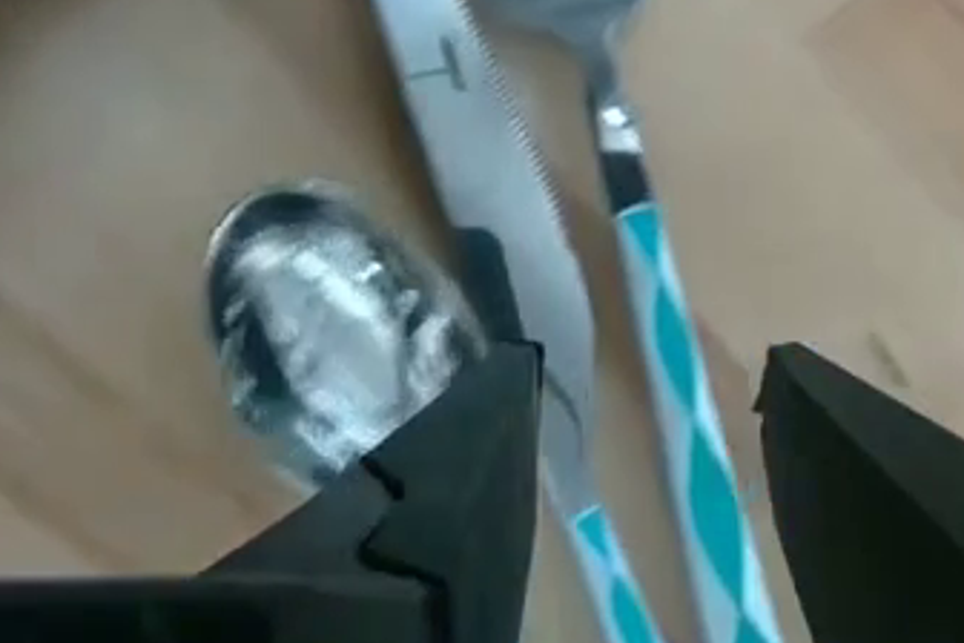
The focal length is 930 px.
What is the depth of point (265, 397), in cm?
13.3
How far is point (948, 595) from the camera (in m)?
0.067
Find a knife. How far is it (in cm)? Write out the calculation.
Location: (520, 268)
Endpoints: (479, 310), (582, 275)
Span in pixels = sqrt((582 - 479)**2 + (310 - 275)**2) = 109 px
Physical span ~ 1.8 cm
Distance = focal length * physical span / span in pixels = 930 * 1.8 / 109 = 15.4 cm
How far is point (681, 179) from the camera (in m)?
0.159
